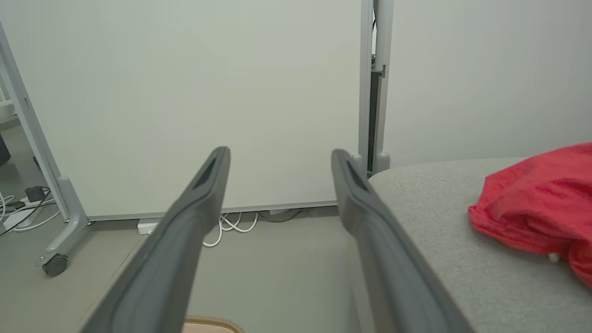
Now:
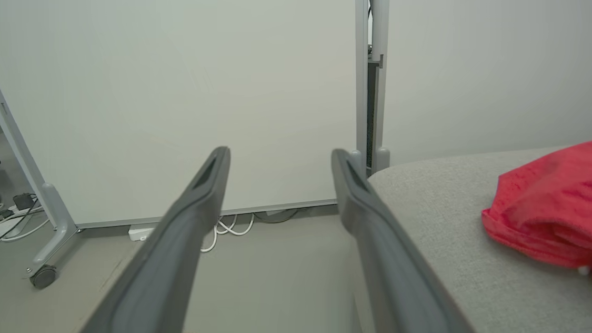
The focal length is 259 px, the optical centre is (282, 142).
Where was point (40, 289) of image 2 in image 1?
[52, 277]
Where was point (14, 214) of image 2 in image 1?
[26, 205]
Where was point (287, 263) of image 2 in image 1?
[289, 259]
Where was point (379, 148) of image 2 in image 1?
[380, 153]
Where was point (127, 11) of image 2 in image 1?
[148, 17]
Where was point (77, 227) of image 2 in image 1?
[88, 220]
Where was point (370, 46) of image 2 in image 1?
[373, 56]
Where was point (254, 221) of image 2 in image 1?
[258, 219]
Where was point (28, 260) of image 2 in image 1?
[40, 249]
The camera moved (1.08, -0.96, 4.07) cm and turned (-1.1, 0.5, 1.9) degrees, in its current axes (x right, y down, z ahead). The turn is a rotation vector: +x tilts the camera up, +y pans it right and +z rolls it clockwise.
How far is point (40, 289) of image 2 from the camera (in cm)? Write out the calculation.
Match in image 1: (52, 277)
Lens distortion: too large to triangulate
Depth: about 72.2 cm
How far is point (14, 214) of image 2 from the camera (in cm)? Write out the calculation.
Match in image 1: (26, 205)
Lens distortion: too large to triangulate
Depth: about 106.6 cm
